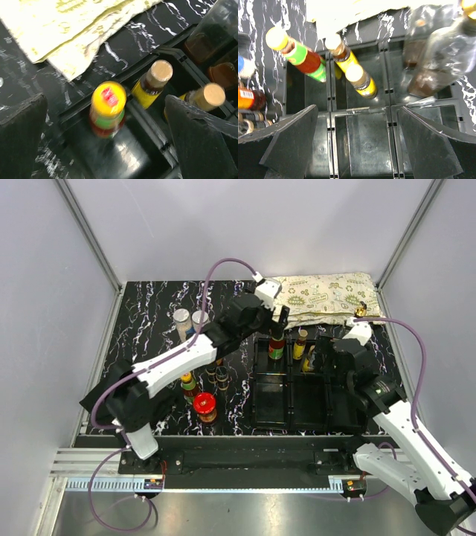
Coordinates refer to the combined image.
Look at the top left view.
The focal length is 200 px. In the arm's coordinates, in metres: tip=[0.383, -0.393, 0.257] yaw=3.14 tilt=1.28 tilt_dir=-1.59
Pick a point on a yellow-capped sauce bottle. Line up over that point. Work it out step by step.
Yellow-capped sauce bottle: pixel (107, 117)
Spot straight below the gripper: (103, 117)
Error right in the image ≈ 0.004 m
Error up in the image ≈ 0.001 m
Image right, in the arm's axes = (cos(yaw), sin(yaw)) = (cos(3.14), sin(3.14)) = (-1.000, 0.002)
Image up, in the arm's axes = (-sin(yaw), cos(yaw)) = (-0.002, -1.000)
Move = error right × image right + error up × image up = 0.004 × (-1.000, 0.002) + 0.001 × (-0.002, -1.000) = (-0.004, -0.001) m
Goal = tip + move = (0.383, -0.393) + (-0.004, -0.001) = (0.379, -0.394) m
Length of the move = √((-0.004)² + (-0.001)²) = 0.004 m
Lined up already (within 0.02 m)? 0.004 < 0.02, so yes
